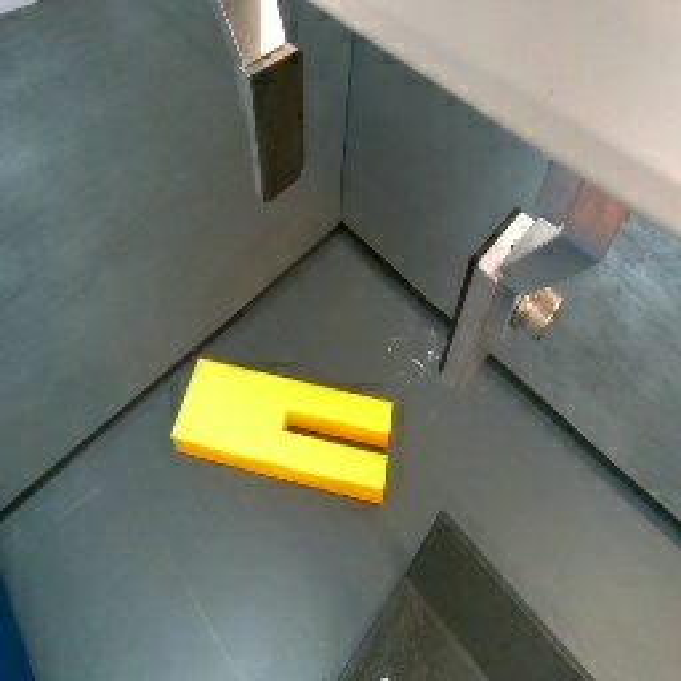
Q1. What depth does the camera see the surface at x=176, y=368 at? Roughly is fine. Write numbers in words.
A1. Three hundred thirty-eight millimetres.

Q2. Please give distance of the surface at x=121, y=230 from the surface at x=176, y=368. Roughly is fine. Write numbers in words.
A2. Eighty-nine millimetres.

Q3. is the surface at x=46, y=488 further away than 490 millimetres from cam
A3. No.

